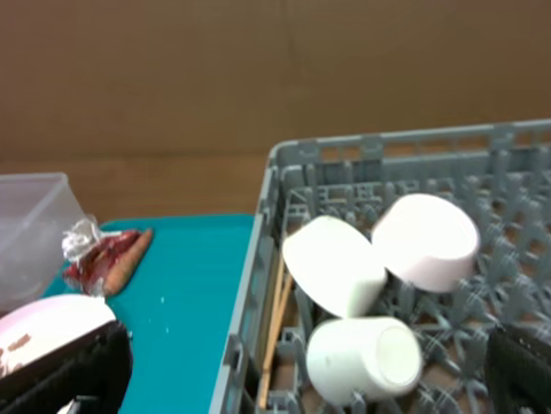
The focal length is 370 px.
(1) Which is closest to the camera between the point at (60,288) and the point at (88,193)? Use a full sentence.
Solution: Comparing how far the point at (60,288) and the point at (88,193) are from the camera, the nearer is the point at (60,288).
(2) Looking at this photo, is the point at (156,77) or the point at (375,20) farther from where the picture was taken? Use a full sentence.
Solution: Given the point at (156,77) and the point at (375,20), the farther one from the lens is the point at (156,77).
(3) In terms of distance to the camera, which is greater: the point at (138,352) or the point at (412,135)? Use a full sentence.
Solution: From the camera's viewpoint, the farther of the point at (138,352) and the point at (412,135) is the point at (412,135).
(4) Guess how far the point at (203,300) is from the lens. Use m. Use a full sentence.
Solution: Seen from the camera, the point at (203,300) lies at a depth of 0.496 metres.
